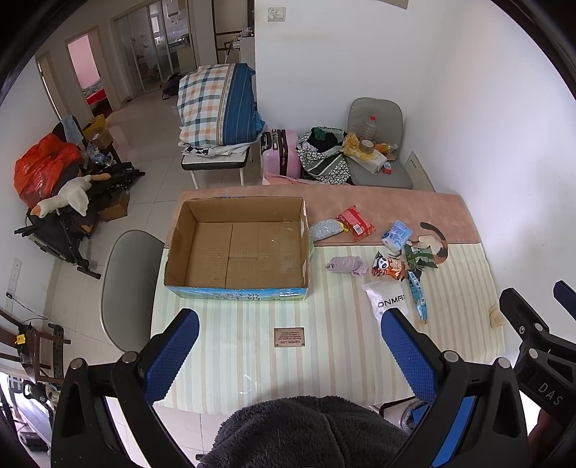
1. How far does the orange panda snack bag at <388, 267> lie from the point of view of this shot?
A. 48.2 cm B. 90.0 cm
A. 48.2 cm
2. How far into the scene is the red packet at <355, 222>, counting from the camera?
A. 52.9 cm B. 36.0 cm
A. 52.9 cm
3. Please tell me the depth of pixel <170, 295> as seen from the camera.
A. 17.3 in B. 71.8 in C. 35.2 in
A. 17.3 in
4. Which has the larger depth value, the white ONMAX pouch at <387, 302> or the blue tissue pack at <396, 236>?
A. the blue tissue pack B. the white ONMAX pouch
A. the blue tissue pack
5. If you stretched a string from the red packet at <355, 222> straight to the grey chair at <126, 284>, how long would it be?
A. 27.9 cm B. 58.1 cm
B. 58.1 cm
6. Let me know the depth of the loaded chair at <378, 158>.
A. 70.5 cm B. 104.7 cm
B. 104.7 cm
